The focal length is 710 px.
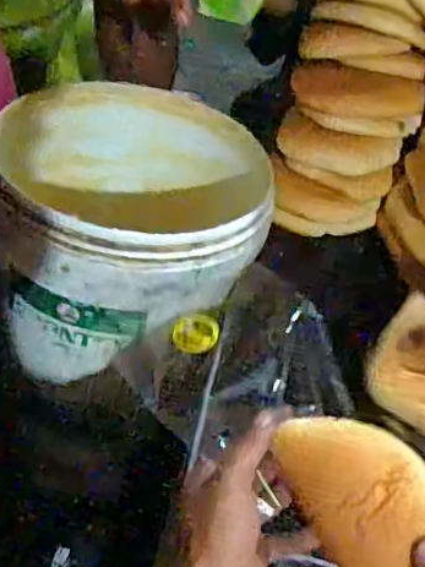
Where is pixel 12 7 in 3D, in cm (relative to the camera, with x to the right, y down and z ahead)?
(-25.0, -34.6, 87.2)

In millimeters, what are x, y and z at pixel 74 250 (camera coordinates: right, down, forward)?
(-123, -30, 626)

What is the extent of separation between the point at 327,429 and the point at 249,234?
0.279 m

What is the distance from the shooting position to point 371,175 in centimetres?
78.0

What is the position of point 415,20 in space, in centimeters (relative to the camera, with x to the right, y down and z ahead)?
(21.3, -27.7, 75.5)

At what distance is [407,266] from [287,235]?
141 millimetres

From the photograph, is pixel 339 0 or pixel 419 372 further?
pixel 339 0

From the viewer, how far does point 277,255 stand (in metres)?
0.834

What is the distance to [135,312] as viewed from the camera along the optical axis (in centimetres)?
69.8

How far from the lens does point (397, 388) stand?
0.634m

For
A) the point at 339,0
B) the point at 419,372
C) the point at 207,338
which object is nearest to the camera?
the point at 207,338

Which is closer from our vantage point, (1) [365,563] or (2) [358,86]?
(1) [365,563]

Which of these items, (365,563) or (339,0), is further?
(339,0)

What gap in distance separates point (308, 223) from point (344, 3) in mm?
236

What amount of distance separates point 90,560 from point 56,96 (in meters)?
0.525

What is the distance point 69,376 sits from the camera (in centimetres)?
77.0

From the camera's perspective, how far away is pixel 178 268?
662 mm

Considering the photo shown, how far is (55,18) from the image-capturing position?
3.058ft

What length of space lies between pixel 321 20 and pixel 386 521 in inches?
21.42

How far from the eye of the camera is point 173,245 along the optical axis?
666mm

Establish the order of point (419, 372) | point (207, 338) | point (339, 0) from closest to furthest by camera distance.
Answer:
point (207, 338) → point (419, 372) → point (339, 0)

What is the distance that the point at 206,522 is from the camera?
1.404 feet

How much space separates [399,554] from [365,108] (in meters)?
0.480
